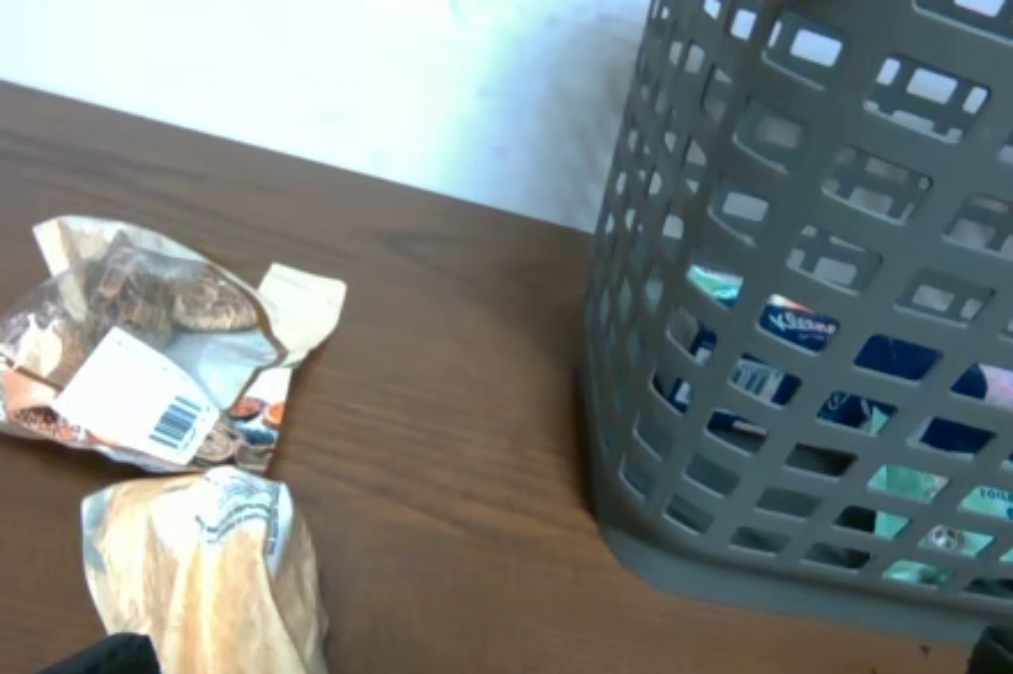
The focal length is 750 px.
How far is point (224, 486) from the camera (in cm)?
23.4
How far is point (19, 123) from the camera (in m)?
0.498
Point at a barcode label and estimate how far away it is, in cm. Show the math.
Location: (130, 399)
Opposite edges: (84, 366), (199, 443)
Size in pixels = √((199 − 84)² + (443 − 366)²) = 138 px
Physical size ≈ 4.8 cm
Distance = focal length × physical size / size in pixels = 750 × 4.8 / 138 = 26.1 cm
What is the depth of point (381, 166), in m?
0.587
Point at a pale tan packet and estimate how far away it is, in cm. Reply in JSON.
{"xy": [196, 541], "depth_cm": 21.8}
